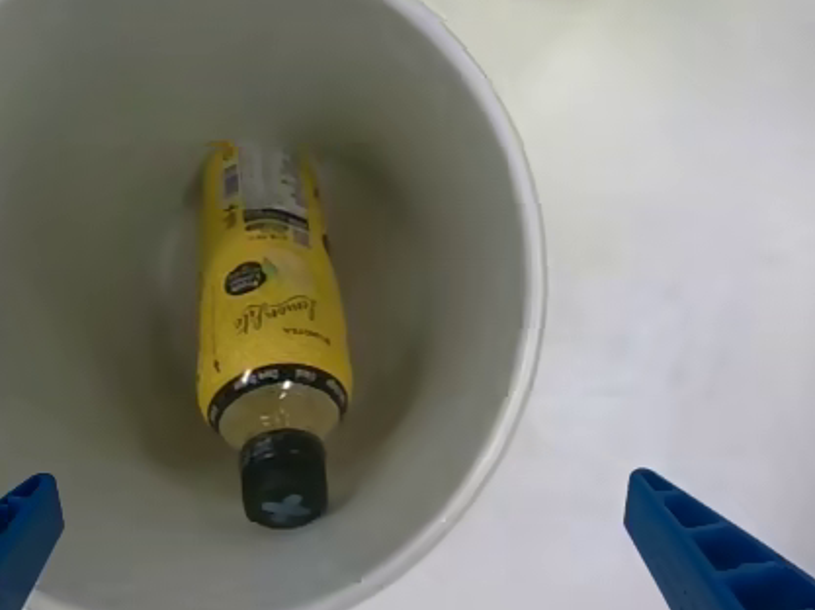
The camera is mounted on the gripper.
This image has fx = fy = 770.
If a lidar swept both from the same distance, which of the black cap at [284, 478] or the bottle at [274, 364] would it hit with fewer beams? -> the black cap
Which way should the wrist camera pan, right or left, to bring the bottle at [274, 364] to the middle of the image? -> left
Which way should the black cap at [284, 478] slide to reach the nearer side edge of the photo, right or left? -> left
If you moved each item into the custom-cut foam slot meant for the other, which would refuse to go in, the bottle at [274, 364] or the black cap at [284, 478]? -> the bottle
